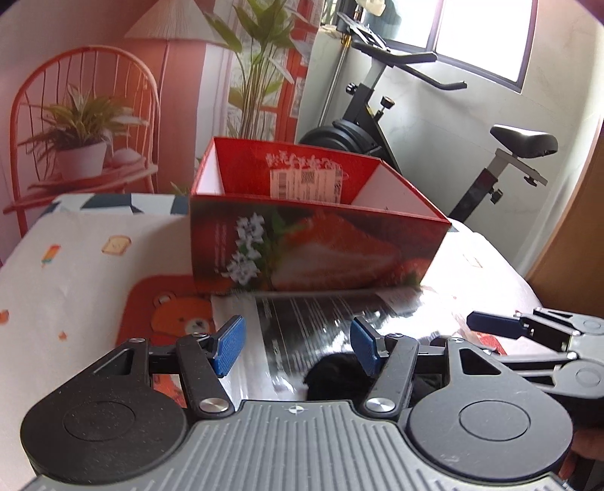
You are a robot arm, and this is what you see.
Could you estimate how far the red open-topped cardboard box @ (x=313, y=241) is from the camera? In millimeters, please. 298 millimeters
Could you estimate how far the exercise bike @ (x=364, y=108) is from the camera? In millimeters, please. 998 millimeters
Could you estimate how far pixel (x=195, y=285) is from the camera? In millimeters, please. 312 millimeters
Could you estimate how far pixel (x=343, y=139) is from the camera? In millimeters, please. 1105 millimeters
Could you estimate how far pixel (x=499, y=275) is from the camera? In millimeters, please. 492 millimeters
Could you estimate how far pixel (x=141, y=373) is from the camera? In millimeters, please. 69 millimeters
